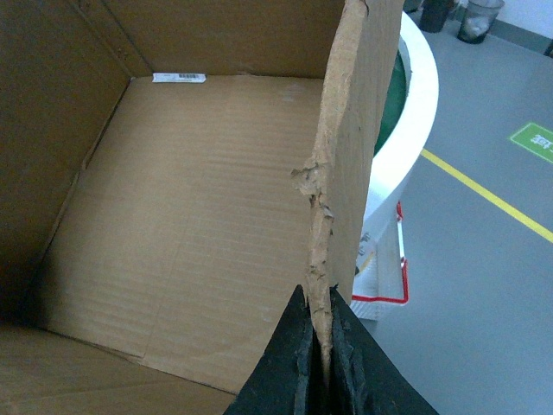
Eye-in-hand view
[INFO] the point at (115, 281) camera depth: 29 centimetres
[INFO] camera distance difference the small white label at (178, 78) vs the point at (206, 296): 11 centimetres
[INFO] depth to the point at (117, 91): 39 centimetres
